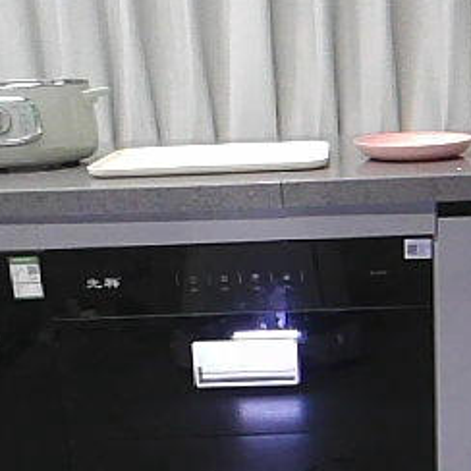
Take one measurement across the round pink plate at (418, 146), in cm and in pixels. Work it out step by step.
True size ~ 16.9 cm
Edge pixels: (360, 146), (466, 146)
Apparent size = 466 - 360 = 106 px
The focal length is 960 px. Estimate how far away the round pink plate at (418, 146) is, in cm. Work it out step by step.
Distance = focal length * true size / apparent size = 960 * 16.9 / 106 = 153.1 cm
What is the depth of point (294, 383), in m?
1.49
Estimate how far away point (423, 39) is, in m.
1.92
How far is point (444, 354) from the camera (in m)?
1.47
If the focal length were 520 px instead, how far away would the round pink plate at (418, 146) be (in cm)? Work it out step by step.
Distance = focal length * true size / apparent size = 520 * 16.9 / 106 = 82.9 cm
